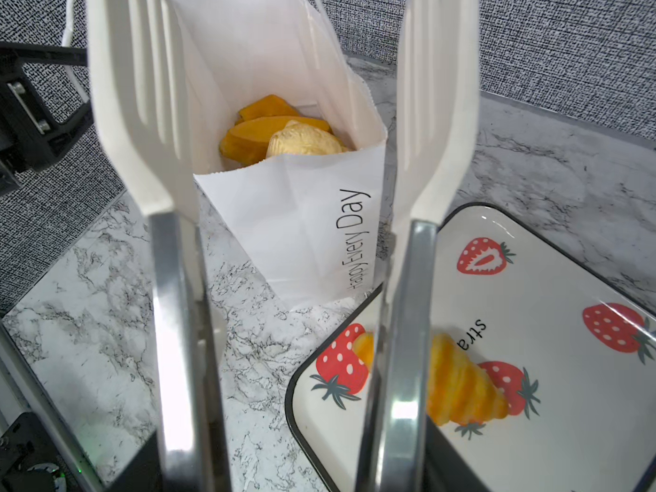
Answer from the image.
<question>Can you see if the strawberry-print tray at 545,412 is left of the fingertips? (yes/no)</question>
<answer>no</answer>
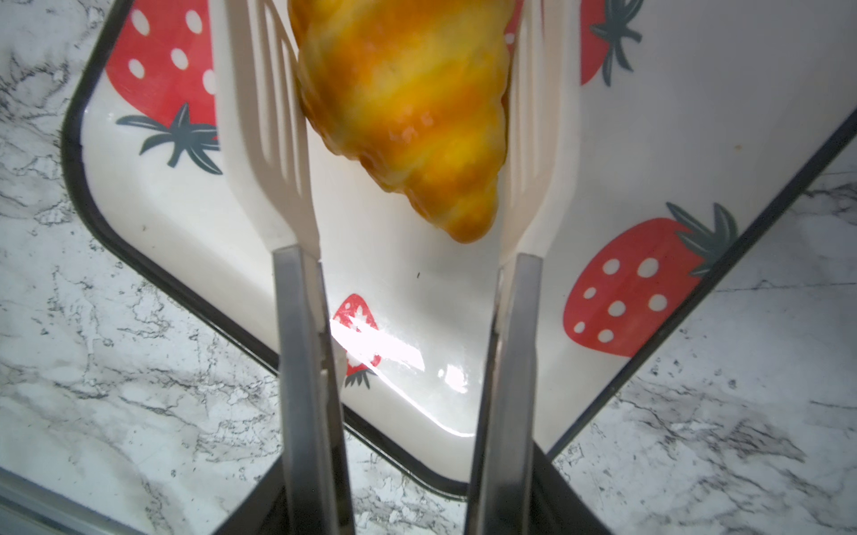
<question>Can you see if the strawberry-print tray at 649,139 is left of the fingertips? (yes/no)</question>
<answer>no</answer>
